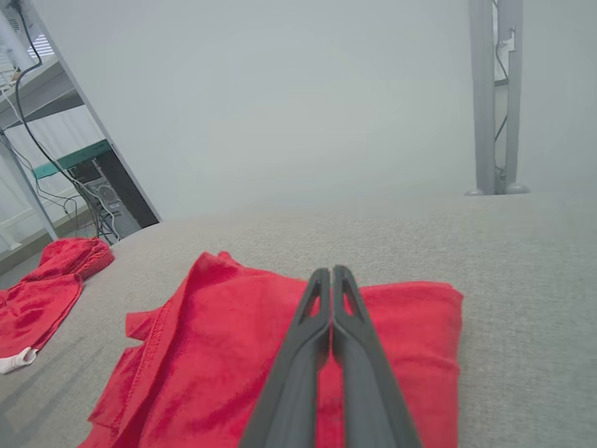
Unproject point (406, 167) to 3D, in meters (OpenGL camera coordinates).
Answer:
(0.226, 0.119, -0.638)

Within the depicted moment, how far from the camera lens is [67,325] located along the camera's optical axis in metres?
0.361

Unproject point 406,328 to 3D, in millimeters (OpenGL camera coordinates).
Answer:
(52, -50, -141)

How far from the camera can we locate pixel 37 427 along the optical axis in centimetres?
23.9

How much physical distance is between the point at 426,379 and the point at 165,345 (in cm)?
14.6

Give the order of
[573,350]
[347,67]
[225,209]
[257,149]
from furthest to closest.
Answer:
[225,209], [257,149], [347,67], [573,350]

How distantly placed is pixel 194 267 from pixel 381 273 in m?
0.146

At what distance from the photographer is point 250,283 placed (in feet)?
0.681

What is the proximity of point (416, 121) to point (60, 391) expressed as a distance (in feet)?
2.082

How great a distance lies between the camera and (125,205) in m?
1.696

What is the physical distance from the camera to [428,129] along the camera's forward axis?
58.2 centimetres

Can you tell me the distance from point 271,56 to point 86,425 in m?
0.653

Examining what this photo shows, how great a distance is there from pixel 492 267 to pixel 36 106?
1541 millimetres

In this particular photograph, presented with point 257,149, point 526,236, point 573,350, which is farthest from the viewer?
point 257,149

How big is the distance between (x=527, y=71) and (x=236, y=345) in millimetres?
595

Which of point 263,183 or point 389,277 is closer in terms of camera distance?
point 389,277

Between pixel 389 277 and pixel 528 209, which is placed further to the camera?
pixel 528 209

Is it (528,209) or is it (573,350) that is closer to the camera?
(573,350)

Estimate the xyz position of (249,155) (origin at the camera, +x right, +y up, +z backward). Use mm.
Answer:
(-121, 170, -802)

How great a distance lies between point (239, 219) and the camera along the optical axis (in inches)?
19.56

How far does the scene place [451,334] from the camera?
0.143 meters

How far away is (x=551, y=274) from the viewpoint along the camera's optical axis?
0.190 meters

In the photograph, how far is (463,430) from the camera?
130 mm
